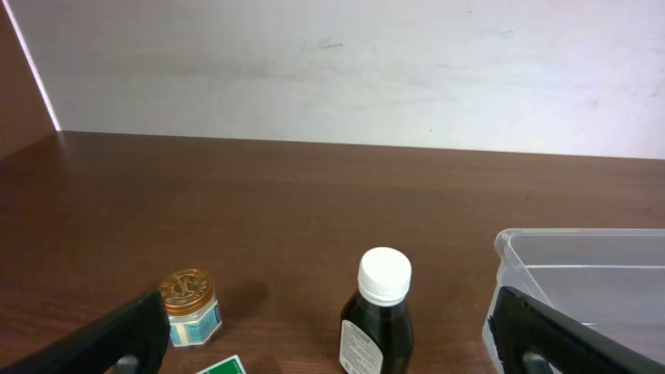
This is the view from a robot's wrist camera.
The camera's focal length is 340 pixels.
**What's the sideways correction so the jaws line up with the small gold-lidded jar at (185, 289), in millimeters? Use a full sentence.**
The side-to-side move that centers the gripper on the small gold-lidded jar at (185, 289) is 110 millimeters left.

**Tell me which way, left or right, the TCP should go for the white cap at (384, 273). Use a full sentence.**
To line up with the white cap at (384, 273), the gripper must shift right.

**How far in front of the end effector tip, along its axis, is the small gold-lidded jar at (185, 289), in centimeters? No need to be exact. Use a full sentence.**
Looking down the gripper's axis, the fingertips are behind the small gold-lidded jar at (185, 289) by 12 centimeters.

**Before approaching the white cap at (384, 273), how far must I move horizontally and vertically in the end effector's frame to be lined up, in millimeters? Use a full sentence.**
In gripper coordinates, pointing the fingers straight at the white cap at (384, 273) calls for a shift of 29 millimeters right and 52 millimeters down.

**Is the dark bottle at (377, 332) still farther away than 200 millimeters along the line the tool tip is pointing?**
no

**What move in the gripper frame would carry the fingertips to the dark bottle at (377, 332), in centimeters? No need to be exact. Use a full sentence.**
In the gripper frame, the offset from the fingertips to the dark bottle at (377, 332) is 3 centimeters right, 9 centimeters down and 7 centimeters forward.

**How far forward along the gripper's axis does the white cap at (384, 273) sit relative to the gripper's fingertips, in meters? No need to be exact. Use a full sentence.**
The approach-axis offset between the TCP and the white cap at (384, 273) is 0.08 meters.

